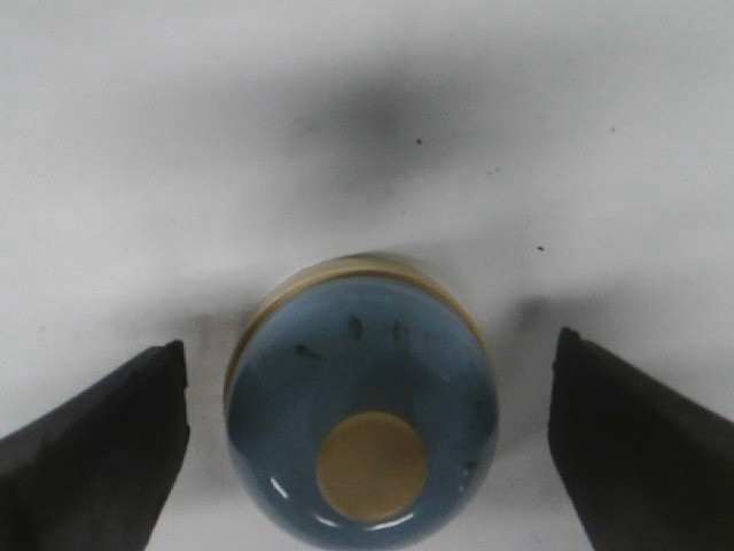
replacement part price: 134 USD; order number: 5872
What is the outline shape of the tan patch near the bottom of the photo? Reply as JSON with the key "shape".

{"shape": "circle"}

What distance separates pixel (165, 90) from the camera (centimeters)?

13.5

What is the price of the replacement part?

134 USD

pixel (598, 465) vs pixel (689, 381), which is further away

pixel (689, 381)

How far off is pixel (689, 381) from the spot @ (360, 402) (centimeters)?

9.6

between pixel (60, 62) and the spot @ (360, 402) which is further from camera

pixel (60, 62)

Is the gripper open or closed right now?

open

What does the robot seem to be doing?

It seems to be lining up its gripper to pick up a round object.

